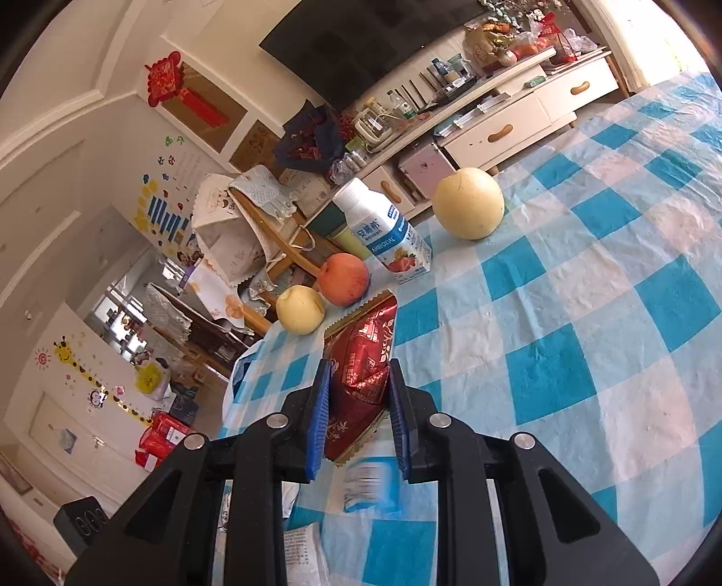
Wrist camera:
Is a dark red snack wrapper in the frame? Answer yes or no.
Answer:
yes
In the actual world, the spot at (133, 363) is how far from the spot at (212, 381) in feet? Roughly is fine. Digits only.
Answer:
4
